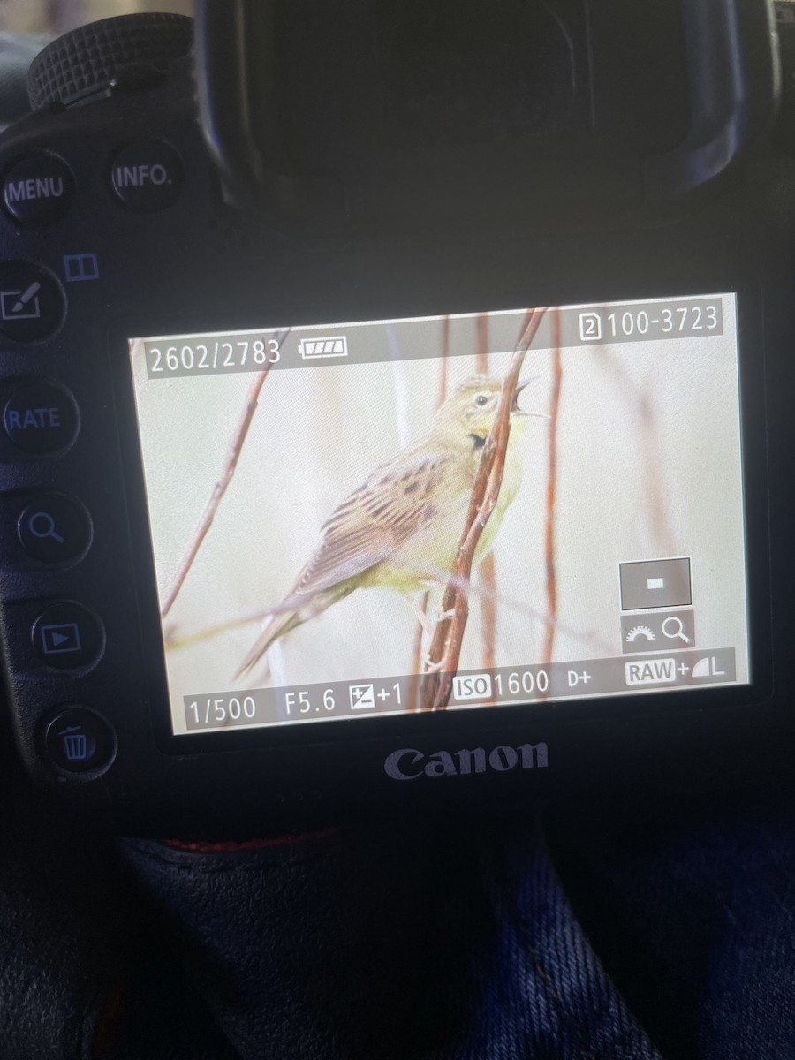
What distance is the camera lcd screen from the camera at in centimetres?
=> Roughly 13.5 centimeters.
